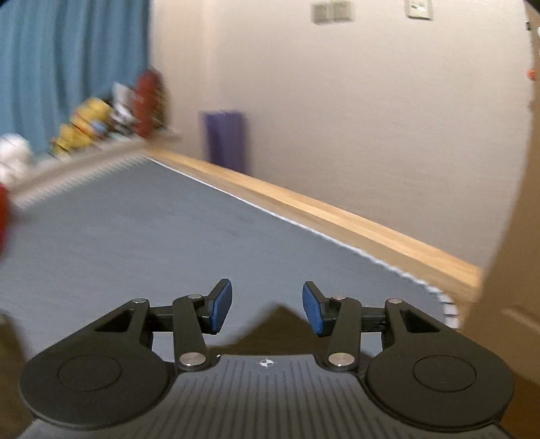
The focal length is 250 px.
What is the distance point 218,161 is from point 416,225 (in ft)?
2.90

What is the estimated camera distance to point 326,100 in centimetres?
83.0

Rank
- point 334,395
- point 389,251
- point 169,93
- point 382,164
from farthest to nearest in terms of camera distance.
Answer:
point 169,93 → point 382,164 → point 389,251 → point 334,395

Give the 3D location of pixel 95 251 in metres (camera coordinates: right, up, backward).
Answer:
(-0.423, -0.056, -0.506)

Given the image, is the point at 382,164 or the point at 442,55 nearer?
the point at 442,55

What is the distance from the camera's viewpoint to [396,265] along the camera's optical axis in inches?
18.05

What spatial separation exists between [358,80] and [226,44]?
768mm

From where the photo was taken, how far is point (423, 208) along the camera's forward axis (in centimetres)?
72.6

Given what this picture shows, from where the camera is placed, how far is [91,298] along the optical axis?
1.234 feet

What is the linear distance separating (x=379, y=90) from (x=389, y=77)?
0.196 feet

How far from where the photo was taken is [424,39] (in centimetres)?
48.8

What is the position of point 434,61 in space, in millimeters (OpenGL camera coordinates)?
(489, 494, -503)

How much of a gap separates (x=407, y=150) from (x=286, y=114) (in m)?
0.52

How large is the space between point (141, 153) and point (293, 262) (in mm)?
1130

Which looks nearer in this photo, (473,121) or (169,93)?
(473,121)

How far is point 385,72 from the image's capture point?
2.072ft

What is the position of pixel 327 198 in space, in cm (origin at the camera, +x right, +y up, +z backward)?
(23.3, 12.1, -99.9)

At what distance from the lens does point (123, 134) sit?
1.20 m

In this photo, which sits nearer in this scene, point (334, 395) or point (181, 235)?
point (334, 395)

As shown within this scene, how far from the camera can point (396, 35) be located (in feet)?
1.77

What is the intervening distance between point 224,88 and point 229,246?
40.00 inches

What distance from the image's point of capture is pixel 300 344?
32.2 centimetres

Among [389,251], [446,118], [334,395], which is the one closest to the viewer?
[334,395]
